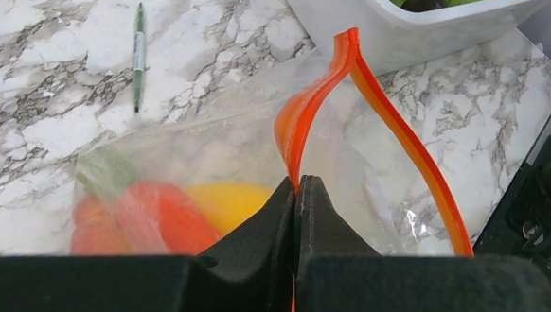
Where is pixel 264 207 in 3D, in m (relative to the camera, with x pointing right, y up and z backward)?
(-0.003, -0.014, -0.113)

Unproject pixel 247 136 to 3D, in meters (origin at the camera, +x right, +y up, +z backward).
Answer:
(-0.027, 0.020, -0.424)

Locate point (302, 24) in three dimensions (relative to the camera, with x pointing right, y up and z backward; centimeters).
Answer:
(3.4, 16.4, -49.9)

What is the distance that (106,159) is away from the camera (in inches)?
14.36

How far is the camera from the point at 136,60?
417mm

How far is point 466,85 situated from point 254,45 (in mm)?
306

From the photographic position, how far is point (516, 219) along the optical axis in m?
0.467

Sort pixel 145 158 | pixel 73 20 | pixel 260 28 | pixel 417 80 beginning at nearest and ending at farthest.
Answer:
1. pixel 145 158
2. pixel 73 20
3. pixel 260 28
4. pixel 417 80

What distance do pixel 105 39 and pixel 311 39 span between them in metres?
0.228

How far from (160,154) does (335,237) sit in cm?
31.9

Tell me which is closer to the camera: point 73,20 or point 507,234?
point 73,20

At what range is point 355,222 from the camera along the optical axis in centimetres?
41.0

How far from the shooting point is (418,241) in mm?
426

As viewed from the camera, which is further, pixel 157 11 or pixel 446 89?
pixel 446 89

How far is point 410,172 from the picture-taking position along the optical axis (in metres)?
0.461

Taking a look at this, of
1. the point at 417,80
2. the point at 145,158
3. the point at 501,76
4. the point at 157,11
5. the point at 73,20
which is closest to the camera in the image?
the point at 145,158

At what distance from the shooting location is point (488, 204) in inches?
18.64

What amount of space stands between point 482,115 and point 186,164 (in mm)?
398

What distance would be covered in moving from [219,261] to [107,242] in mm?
262

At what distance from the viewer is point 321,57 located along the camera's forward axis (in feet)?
1.598

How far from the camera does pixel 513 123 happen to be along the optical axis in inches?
21.56

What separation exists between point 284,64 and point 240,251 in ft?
1.340

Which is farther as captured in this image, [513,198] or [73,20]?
[513,198]
